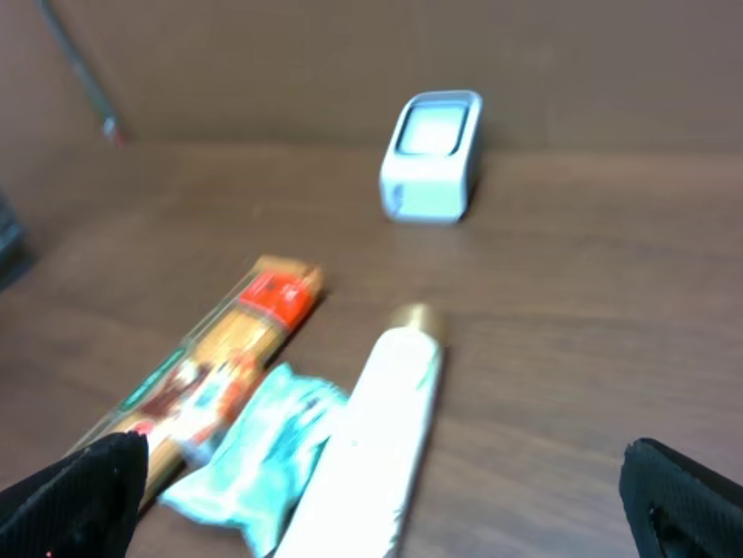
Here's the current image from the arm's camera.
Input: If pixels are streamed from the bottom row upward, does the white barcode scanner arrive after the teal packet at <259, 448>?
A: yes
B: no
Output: A
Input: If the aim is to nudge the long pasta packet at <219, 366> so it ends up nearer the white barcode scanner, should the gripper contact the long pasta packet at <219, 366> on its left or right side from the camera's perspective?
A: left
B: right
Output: A
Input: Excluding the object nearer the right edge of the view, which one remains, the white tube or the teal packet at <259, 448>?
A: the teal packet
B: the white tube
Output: A
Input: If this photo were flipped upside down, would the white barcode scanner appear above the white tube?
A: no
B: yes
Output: A
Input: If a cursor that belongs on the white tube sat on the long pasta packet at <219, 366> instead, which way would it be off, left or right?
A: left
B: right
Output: A
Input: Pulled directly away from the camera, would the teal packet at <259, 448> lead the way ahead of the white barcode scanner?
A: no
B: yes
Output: A
